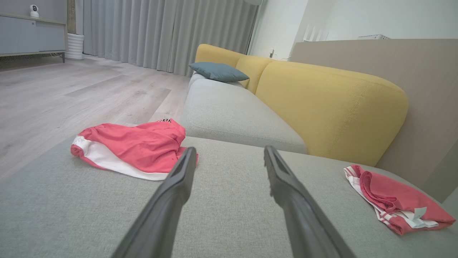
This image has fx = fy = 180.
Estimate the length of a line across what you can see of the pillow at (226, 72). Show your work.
Physical span ~ 64.0 cm
Endpoints: (189, 66), (248, 77)
Span in pixels = sqrt((248 - 189)**2 + (77 - 66)**2) = 60 px
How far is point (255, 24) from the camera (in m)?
3.259
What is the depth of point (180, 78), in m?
3.246
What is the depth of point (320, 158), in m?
0.570
